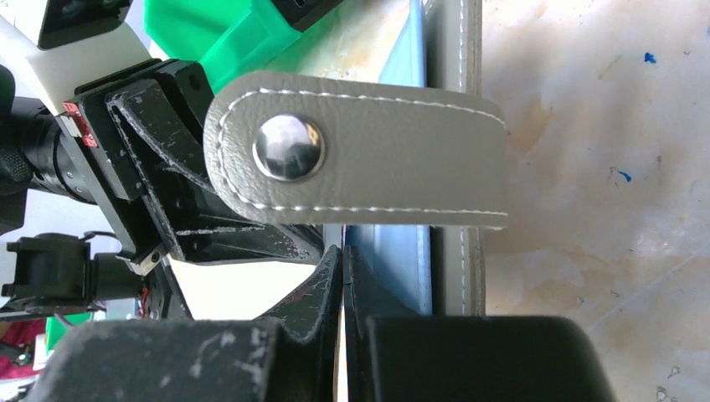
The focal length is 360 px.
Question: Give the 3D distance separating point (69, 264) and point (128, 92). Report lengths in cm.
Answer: 38.1cm.

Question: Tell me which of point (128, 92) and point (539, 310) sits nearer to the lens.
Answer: Point (539, 310).

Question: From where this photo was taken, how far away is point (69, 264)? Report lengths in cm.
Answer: 42.1cm.

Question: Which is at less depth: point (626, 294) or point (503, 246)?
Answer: Point (626, 294).

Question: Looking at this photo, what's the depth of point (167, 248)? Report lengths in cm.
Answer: 20.5cm.

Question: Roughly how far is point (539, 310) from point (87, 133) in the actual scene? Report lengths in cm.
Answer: 18.9cm.

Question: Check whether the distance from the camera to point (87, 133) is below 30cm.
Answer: Yes.

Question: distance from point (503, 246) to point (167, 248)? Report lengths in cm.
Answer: 17.7cm.

